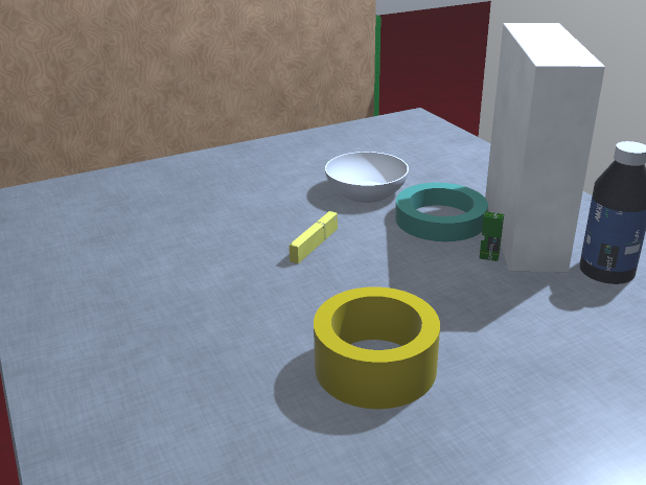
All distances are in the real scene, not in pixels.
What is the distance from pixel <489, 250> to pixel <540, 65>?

~21.0 cm.

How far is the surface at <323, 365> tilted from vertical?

~0°.

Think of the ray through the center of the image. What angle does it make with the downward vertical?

~60°.

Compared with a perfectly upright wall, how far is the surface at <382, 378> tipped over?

~0°.

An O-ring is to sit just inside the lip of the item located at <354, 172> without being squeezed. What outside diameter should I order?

~10.3 cm.

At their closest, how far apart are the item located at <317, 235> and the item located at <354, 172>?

~5.3 cm.

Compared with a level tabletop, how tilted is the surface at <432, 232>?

~90°.

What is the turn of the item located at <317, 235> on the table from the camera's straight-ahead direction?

~30°.

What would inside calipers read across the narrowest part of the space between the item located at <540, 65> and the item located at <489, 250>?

~0.5 cm.

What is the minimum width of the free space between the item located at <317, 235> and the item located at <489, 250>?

~16.8 cm.

